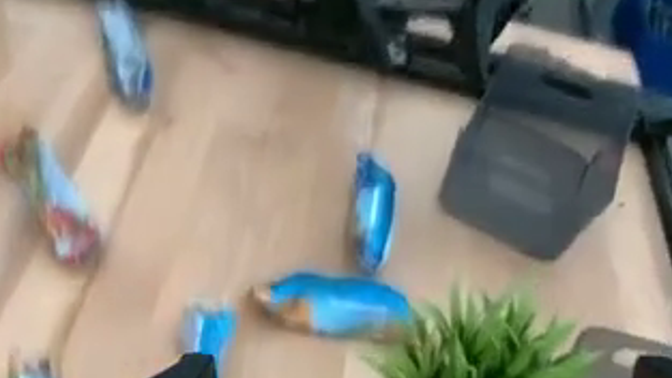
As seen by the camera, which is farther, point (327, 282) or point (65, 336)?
point (327, 282)

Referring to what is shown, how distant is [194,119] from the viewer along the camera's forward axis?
2.094 ft

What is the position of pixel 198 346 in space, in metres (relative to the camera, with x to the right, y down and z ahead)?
(-0.089, 0.103, 0.449)

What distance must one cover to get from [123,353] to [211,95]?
0.929ft

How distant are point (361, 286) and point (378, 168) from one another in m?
0.134

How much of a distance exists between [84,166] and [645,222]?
1.703 ft

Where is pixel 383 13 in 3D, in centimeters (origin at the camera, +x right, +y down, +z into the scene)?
(3.6, -12.9, 53.6)

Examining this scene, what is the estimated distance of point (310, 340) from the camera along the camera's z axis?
0.500 meters

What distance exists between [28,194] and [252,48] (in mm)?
285

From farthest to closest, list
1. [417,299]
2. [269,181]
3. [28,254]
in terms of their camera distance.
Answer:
[269,181]
[417,299]
[28,254]

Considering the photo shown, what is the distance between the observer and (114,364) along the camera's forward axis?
0.454 m

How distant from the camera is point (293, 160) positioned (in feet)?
2.063

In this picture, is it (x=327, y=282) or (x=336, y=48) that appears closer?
(x=327, y=282)

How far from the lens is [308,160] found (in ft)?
2.077

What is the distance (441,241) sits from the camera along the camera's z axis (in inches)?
23.60

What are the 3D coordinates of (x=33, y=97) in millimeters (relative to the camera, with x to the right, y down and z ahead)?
(-257, -76, 612)

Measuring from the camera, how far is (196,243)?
0.540 meters

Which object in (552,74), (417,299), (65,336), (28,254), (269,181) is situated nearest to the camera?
(65,336)

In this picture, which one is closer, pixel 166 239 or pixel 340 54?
pixel 166 239

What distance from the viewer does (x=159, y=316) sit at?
1.597 feet

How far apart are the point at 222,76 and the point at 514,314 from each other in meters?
0.418

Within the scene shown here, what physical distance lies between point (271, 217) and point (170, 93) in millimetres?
167

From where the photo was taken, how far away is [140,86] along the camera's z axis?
0.626 meters
